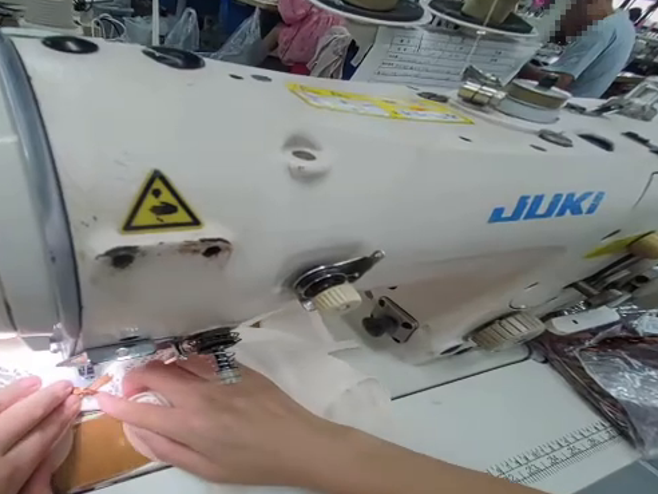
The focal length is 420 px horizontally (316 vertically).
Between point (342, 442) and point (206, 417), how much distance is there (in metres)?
0.079

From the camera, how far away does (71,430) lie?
204 mm

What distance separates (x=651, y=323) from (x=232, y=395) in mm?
455

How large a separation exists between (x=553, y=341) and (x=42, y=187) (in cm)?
48.6

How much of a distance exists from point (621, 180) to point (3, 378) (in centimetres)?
35.5

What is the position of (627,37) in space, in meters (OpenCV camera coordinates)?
(1.110, -1.057, 2.456)

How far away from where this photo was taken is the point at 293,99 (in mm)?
151

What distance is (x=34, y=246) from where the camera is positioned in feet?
0.282

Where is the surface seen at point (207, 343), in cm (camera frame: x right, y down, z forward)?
(-5.5, 5.9, 18.8)

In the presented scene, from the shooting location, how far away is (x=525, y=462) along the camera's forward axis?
1.085ft

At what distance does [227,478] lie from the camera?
20.2 cm

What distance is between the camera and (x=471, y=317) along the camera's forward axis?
324 millimetres

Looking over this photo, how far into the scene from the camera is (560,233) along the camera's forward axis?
0.236 m

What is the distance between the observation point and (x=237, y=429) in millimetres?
207

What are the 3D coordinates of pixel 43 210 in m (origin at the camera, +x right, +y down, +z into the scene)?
(-0.063, -0.013, 0.086)

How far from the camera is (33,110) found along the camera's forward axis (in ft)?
0.290
